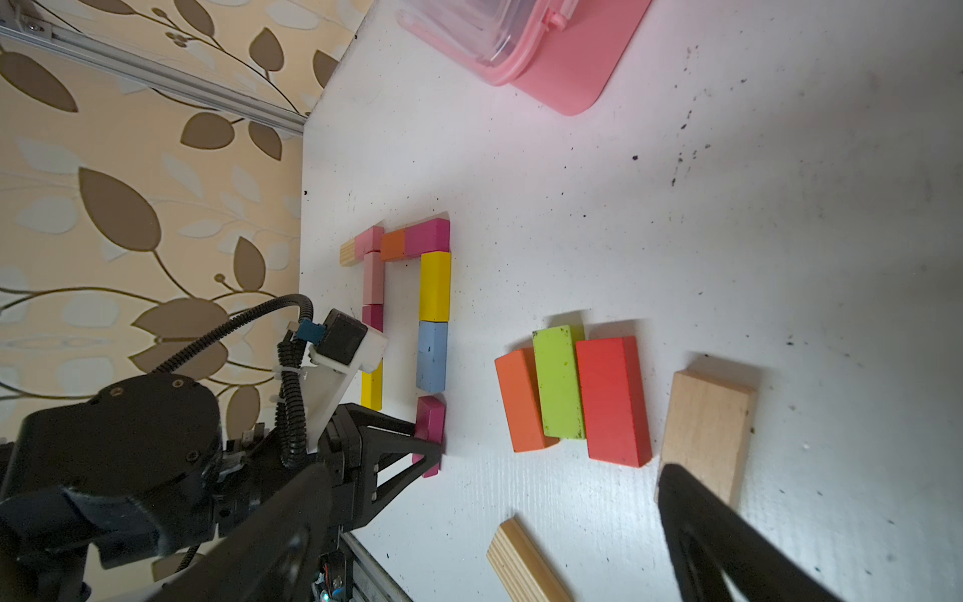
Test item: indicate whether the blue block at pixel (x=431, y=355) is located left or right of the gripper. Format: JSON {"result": "left"}
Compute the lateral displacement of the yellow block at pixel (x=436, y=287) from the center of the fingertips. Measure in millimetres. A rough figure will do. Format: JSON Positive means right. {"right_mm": -50}
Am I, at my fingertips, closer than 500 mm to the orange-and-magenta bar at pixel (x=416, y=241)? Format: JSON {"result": true}
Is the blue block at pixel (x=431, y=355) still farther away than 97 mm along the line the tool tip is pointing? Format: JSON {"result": true}
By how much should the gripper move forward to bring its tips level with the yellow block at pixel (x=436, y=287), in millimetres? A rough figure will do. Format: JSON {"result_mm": 211}
